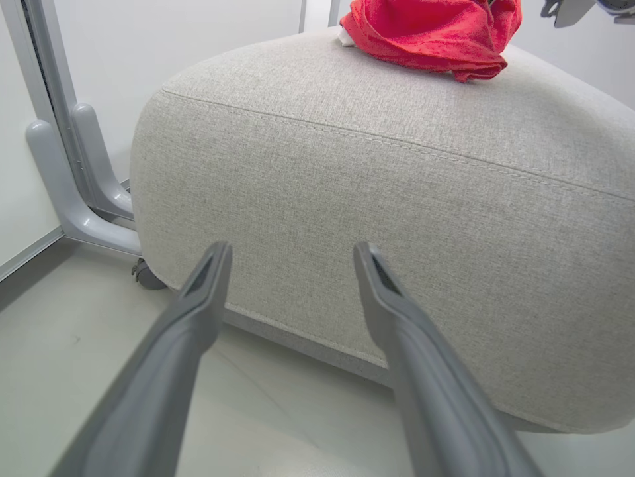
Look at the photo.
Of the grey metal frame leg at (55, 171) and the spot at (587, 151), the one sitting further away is the grey metal frame leg at (55, 171).
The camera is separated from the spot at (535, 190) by 8.7 inches.
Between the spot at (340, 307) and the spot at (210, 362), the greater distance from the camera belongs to the spot at (210, 362).
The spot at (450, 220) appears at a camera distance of 9.2 inches.
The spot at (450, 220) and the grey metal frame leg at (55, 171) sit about 21.0 inches from each other.
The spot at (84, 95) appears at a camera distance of 18.6 inches.
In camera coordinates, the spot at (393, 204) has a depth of 9.5 inches.
